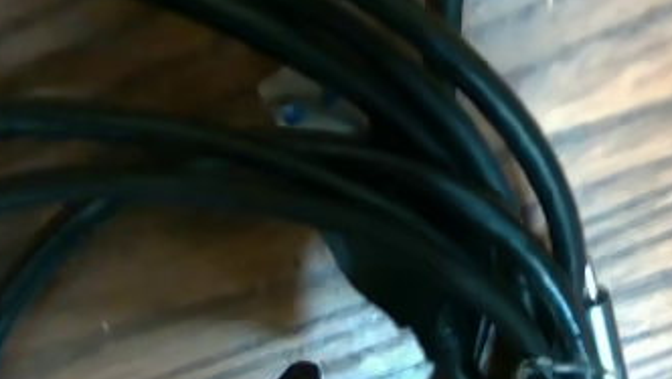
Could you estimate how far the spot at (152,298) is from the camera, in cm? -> 10.6 cm
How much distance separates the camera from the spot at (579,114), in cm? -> 9.9 cm
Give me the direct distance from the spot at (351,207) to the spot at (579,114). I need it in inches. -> 1.5 in
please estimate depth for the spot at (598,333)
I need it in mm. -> 111 mm
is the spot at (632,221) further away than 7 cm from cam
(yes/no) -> Yes
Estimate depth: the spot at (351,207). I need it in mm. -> 95 mm
